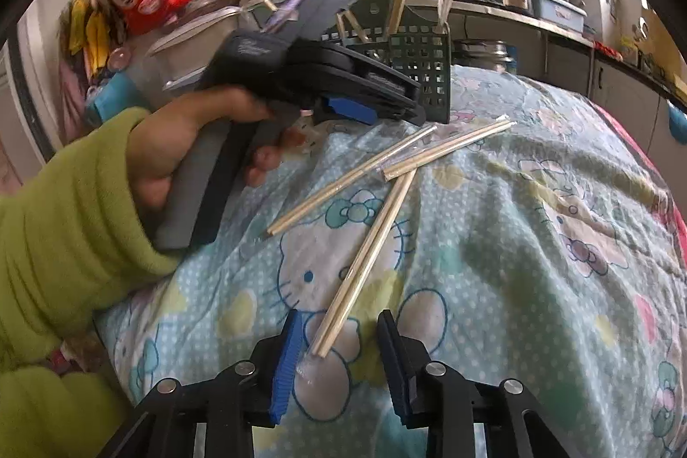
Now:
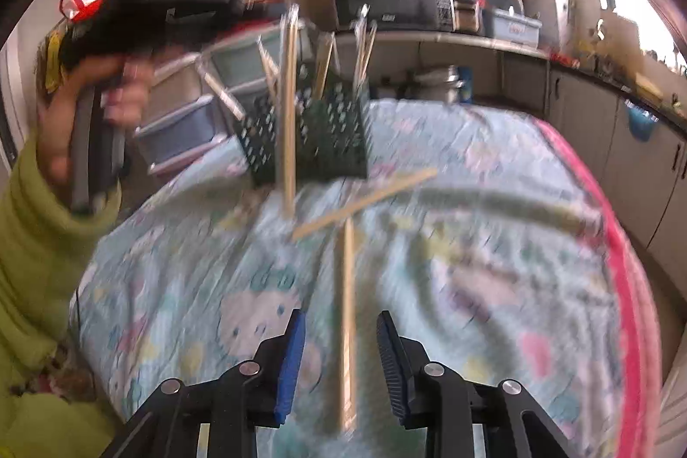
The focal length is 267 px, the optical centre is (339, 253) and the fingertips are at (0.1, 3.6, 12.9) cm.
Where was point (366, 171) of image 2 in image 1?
[448, 113]
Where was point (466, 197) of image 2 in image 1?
[556, 152]
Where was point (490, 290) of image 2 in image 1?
[600, 245]
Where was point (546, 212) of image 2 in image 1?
[628, 179]
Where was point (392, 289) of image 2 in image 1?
[517, 227]
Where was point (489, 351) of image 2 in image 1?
[612, 308]
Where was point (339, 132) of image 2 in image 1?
[421, 70]
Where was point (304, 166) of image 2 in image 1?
[377, 101]
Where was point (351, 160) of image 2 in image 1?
[432, 100]
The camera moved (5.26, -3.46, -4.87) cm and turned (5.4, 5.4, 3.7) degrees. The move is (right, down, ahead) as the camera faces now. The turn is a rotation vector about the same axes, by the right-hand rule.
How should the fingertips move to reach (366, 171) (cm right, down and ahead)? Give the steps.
Match in image 1: (448, 113)
Lens distortion: too large to triangulate
Depth: about 31.9 cm
Right of the camera: about 3.4 cm
Down from the camera: about -10.1 cm
Offset = (right, down, depth) - fingertips = (3.4, -10.1, 31.9) - (0.1, 3.6, 12.9) = (3.3, -13.7, 19.0) cm
Between the fingers? no
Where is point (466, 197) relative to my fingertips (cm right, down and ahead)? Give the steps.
Match in image 1: (556, 152)
Lens distortion: too large to triangulate
Depth: about 26.1 cm
Right of the camera: about 13.8 cm
Down from the camera: about -6.1 cm
Offset = (right, down, depth) - fingertips = (13.8, -6.1, 26.1) - (0.1, 3.6, 12.9) = (13.7, -9.7, 13.2) cm
Between the fingers? no
